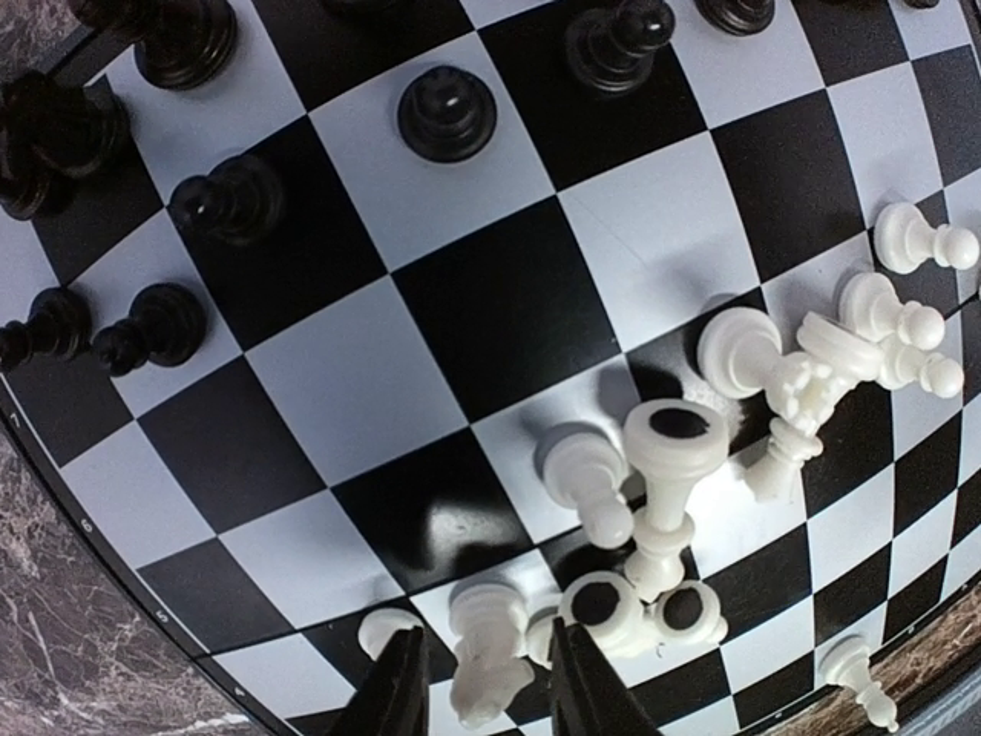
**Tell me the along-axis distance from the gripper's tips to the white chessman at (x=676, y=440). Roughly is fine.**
0.01 meters more.

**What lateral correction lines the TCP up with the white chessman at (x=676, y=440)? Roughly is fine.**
Should be 0.03 meters right.

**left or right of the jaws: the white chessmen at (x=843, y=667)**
Pretty sure it's right.

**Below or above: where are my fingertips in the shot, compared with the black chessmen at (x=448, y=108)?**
In the shot, the fingertips are below the black chessmen at (x=448, y=108).

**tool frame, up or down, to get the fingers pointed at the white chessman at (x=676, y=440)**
You'd move up.

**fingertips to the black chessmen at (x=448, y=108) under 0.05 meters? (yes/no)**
no

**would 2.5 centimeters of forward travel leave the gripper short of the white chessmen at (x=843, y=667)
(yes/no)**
no

